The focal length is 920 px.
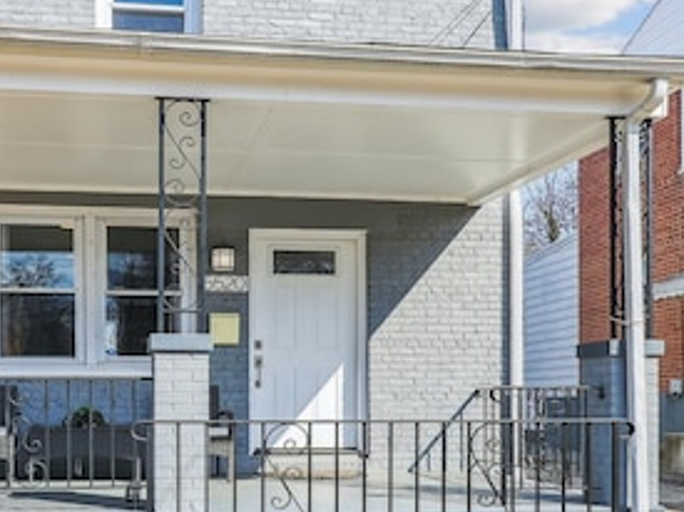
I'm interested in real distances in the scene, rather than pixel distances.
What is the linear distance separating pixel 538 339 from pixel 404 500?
1156 cm

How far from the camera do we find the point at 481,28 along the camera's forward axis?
8.86 meters

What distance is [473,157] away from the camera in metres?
7.27

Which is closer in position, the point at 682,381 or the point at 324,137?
the point at 324,137

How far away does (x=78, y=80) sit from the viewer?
5.31 metres

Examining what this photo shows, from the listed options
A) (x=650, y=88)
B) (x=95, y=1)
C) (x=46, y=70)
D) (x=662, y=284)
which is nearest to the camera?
(x=46, y=70)

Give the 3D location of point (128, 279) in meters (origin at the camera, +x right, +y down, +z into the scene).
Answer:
(-1.94, 0.22, 8.14)

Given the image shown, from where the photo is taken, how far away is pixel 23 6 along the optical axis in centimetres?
764

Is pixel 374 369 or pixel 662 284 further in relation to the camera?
pixel 662 284

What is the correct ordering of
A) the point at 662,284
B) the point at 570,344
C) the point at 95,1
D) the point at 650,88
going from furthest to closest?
the point at 570,344
the point at 662,284
the point at 95,1
the point at 650,88

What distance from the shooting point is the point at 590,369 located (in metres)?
6.72

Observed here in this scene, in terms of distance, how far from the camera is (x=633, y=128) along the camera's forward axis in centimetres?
647

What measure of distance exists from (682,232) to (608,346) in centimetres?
810

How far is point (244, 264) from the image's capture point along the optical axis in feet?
27.5

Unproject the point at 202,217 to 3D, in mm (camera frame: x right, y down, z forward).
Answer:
(-839, -232, 5445)

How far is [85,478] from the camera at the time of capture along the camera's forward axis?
21.9 feet

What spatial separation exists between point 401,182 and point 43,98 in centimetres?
362

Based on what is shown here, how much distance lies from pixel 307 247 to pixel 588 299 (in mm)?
9337

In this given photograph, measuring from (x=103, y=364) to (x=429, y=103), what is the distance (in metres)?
3.86

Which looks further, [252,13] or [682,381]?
[682,381]

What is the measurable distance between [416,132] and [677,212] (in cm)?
862

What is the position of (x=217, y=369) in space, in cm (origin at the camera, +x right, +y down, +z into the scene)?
(-112, 101, 820)

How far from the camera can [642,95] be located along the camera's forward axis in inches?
246
